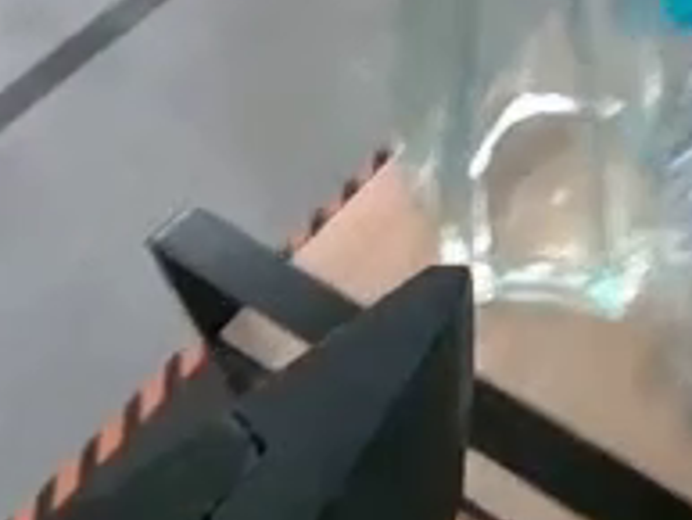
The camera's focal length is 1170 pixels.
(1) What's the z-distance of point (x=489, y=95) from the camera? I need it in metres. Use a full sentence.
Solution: The z-distance from the camera to point (x=489, y=95) is 0.194 m.
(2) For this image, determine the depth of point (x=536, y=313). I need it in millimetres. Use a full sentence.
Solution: The distance between the lens and point (x=536, y=313) is 219 mm.
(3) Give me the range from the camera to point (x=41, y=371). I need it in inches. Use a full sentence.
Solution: Point (x=41, y=371) sits 60.7 in from the camera.
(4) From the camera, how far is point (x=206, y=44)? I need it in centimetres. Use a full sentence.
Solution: In this image, the depth of point (x=206, y=44) is roughly 184.9 cm.
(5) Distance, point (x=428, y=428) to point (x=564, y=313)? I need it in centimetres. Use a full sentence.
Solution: The vector from point (x=428, y=428) to point (x=564, y=313) has a length of 13.4 cm.
